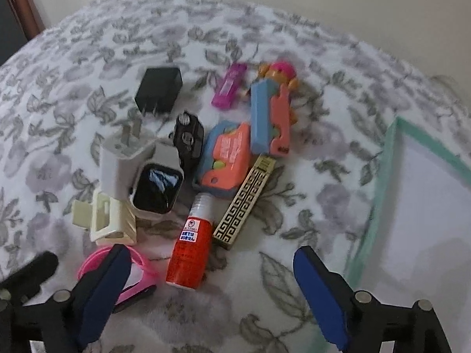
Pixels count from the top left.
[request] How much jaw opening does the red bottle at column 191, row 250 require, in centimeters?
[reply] 2.3cm
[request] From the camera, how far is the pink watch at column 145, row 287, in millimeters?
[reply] 158mm
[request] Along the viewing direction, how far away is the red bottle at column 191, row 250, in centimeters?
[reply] 16.4cm
